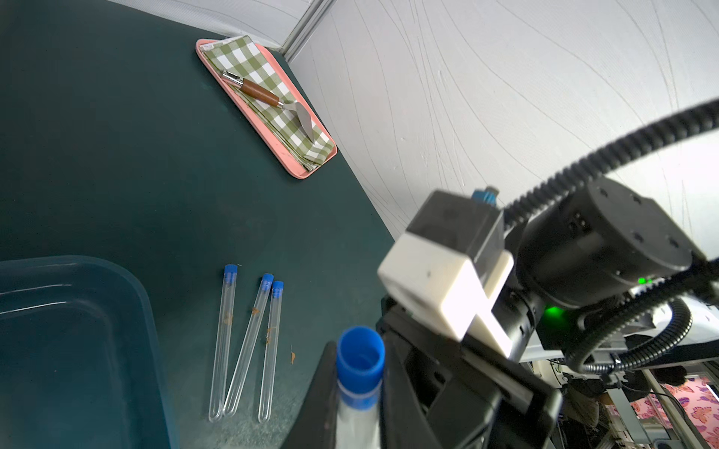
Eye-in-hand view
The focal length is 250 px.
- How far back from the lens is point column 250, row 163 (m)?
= 0.447
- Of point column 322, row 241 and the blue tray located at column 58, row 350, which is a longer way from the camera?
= point column 322, row 241
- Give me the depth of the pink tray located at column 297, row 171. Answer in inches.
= 20.5
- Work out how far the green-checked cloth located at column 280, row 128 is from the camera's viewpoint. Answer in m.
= 0.534
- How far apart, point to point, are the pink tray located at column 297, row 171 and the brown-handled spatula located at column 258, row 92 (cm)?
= 16.3
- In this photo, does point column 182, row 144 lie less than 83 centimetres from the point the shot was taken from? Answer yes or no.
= Yes.
